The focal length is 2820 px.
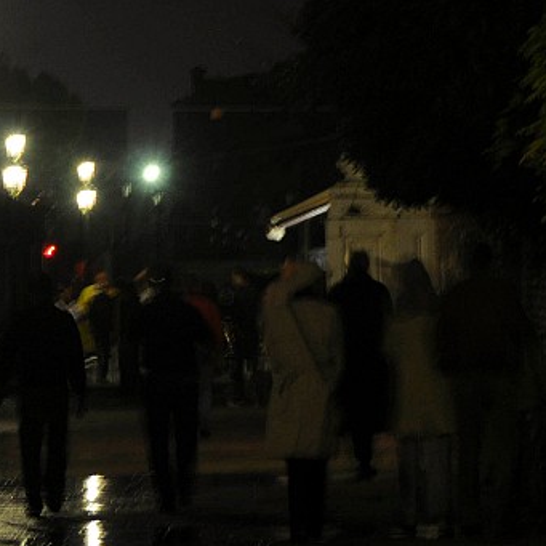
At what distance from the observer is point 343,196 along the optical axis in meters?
43.8

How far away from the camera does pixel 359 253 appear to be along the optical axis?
23.0 m

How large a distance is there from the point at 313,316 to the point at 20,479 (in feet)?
23.1

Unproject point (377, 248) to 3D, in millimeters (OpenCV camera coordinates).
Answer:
(1566, -361, 42411)

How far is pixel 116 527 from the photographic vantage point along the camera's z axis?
18.6 m

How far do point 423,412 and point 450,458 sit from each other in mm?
349

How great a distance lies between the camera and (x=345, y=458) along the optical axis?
26.3 meters

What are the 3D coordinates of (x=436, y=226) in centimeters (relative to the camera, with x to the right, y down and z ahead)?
(217, -62, 3738)

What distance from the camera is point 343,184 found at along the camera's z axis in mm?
44686

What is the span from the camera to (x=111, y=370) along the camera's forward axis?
46930 millimetres

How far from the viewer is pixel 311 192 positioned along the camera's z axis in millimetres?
70289

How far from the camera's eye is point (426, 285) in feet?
60.4

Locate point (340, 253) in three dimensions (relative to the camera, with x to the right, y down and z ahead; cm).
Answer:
(109, -31, 4559)

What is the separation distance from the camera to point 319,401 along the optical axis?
17223mm

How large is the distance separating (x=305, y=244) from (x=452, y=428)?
37153mm

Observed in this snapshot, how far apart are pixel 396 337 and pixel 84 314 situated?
67.9ft
